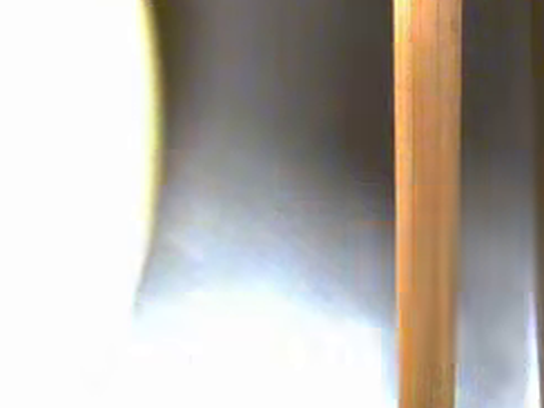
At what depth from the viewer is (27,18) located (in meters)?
0.150

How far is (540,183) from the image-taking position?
140mm

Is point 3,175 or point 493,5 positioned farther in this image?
point 3,175

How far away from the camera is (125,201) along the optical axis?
152 mm

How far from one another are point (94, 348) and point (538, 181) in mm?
99

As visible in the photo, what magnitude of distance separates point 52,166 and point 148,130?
0.066 feet

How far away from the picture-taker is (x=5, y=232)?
15.9 cm

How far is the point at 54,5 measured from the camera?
0.148 metres

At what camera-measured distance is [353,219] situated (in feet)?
0.486

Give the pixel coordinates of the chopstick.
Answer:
(424, 152)

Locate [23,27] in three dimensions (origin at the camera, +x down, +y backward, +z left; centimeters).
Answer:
(-3.3, -15.1, 4.6)

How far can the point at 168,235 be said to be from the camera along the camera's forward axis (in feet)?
0.508

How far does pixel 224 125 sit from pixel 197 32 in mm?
19

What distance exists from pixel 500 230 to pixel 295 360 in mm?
51

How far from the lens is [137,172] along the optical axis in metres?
0.151

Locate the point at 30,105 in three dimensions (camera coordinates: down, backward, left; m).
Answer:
(-0.019, -0.154, 0.046)
